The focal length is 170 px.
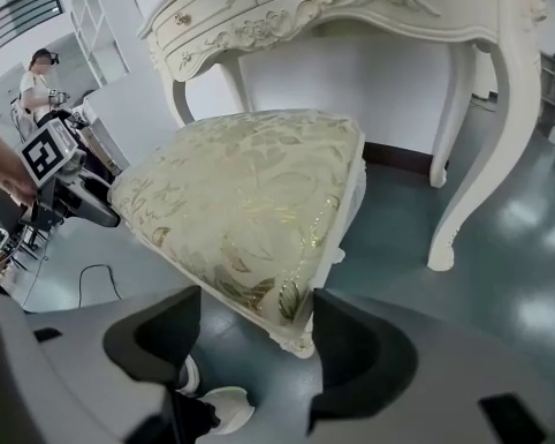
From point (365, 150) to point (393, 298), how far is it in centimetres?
62.7

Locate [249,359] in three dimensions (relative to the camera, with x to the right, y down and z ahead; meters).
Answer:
(-0.065, 0.360, 0.391)

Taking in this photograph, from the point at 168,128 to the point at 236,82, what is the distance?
2.469 ft

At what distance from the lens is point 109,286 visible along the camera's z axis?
1.832 ft

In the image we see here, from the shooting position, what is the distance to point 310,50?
1.600 ft

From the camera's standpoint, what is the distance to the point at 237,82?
68.0cm

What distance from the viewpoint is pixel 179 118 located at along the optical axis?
541 millimetres

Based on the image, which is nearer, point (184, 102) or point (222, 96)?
point (184, 102)

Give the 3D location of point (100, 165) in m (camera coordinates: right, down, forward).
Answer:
(-1.539, -0.467, 1.020)

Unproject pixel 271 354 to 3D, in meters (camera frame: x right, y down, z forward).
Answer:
(-0.009, 0.341, 0.393)

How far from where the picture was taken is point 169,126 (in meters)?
1.063

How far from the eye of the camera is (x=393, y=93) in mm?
491

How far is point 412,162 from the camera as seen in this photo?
644 mm

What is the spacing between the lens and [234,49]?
0.276 metres

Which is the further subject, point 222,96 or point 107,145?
point 107,145

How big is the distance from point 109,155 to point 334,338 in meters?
2.392

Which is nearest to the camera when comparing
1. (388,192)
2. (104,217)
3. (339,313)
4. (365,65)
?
(339,313)

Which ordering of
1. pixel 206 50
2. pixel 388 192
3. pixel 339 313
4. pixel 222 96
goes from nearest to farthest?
pixel 339 313
pixel 206 50
pixel 388 192
pixel 222 96

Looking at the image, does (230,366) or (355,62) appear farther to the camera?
(355,62)

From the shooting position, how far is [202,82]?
772mm

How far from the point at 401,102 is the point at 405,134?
0.137 metres

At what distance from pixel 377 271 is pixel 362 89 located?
2.158 feet

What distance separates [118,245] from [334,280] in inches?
40.81
